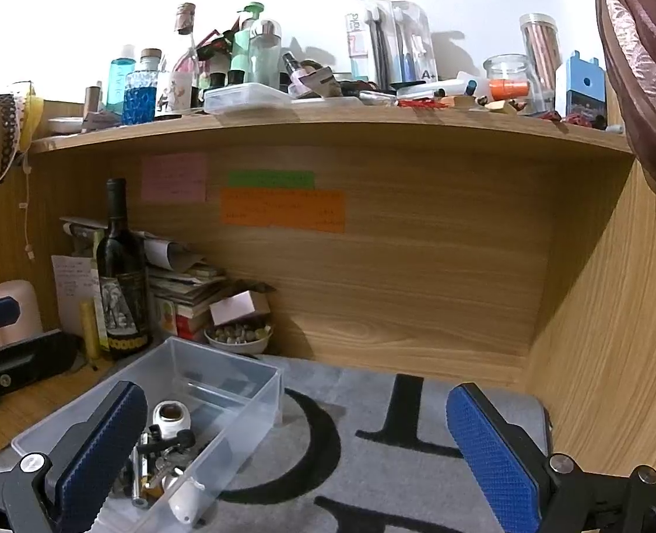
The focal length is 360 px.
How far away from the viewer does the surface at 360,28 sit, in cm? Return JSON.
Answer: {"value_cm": 42}
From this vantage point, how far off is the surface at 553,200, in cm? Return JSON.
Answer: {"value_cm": 44}
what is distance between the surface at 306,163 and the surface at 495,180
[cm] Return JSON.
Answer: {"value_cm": 28}
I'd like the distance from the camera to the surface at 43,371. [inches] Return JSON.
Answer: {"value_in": 4}
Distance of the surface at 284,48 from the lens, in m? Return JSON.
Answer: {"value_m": 0.50}
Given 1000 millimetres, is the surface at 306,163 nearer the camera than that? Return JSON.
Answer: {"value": true}
